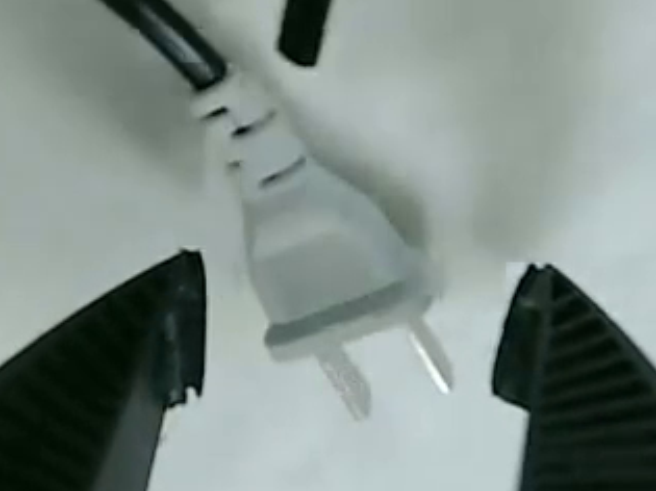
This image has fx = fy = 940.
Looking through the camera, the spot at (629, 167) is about 121 millimetres away.
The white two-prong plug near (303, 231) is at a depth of 124 millimetres.
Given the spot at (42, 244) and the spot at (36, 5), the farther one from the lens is the spot at (42, 244).
